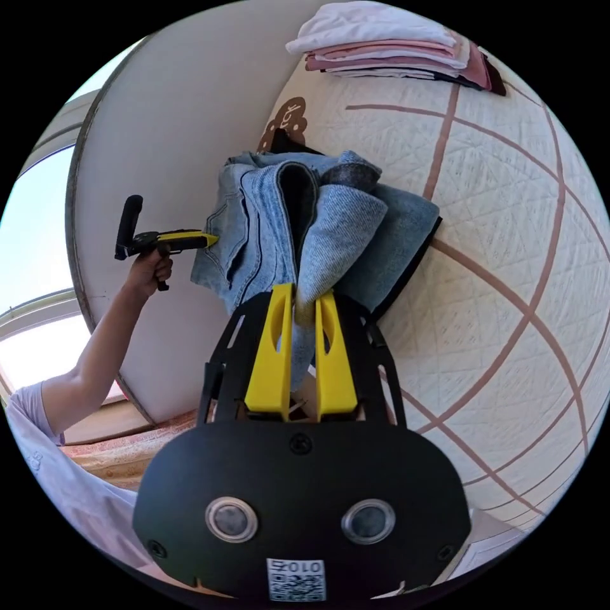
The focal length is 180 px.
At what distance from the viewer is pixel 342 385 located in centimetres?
6.7

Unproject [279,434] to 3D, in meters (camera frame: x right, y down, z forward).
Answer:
(-0.009, 0.037, 0.047)

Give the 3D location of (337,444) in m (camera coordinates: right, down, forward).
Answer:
(0.009, 0.040, 0.045)

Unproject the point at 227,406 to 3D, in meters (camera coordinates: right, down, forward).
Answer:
(-0.031, 0.036, 0.059)

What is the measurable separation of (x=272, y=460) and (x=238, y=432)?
0.014 m

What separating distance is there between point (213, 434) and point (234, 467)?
13 millimetres

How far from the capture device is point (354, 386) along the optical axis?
0.067 meters

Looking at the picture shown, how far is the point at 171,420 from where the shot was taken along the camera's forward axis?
0.751m

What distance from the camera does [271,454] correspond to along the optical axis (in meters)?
0.042

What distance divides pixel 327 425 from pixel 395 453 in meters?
0.024

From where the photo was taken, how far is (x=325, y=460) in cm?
4.2

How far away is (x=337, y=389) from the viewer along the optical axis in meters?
0.066

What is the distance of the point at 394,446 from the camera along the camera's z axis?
0.143 feet

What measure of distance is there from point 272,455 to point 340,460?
0.79 inches

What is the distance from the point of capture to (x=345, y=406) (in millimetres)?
61

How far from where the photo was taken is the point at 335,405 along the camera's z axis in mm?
61

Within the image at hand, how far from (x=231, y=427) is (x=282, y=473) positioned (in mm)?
22
